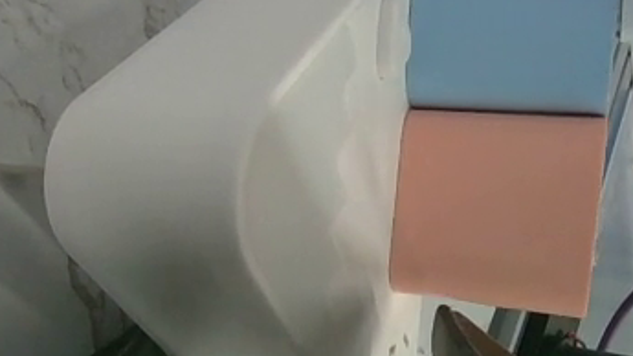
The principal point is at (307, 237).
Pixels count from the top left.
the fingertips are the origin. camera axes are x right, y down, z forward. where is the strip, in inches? (-0.3, -0.8, -2.4)
